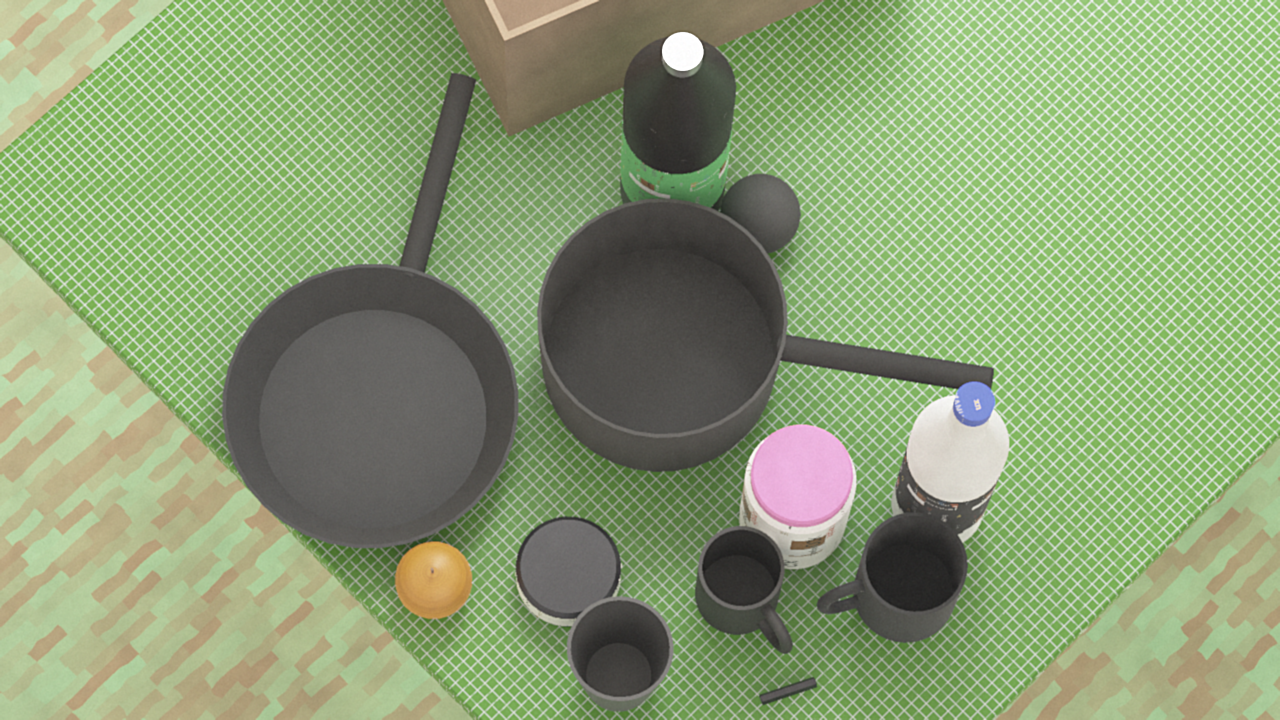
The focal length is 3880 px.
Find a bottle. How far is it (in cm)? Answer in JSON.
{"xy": [677, 122], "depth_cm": 299.3}
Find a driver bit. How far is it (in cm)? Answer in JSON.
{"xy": [788, 691], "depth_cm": 311.2}
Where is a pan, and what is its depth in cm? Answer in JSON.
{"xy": [375, 388], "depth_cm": 318.3}
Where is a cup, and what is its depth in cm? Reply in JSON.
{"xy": [620, 652], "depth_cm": 312.3}
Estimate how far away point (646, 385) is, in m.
3.188
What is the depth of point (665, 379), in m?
3.190
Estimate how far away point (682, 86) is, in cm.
296.7
